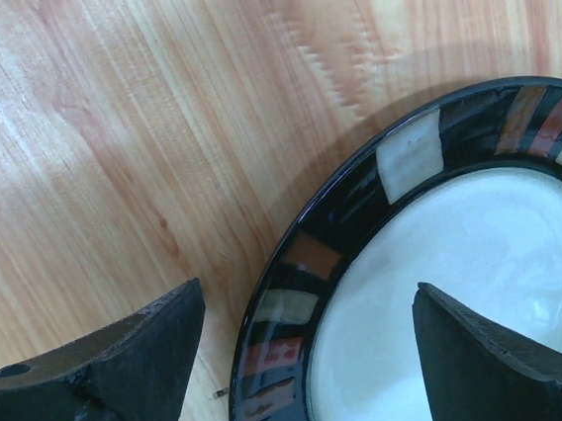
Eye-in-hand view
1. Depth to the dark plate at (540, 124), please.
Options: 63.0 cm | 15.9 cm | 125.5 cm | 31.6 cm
15.9 cm
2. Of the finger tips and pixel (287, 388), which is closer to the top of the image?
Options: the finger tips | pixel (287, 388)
the finger tips
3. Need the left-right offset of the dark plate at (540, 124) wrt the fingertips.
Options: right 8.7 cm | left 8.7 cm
right 8.7 cm
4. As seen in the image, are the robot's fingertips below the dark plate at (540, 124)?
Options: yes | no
yes
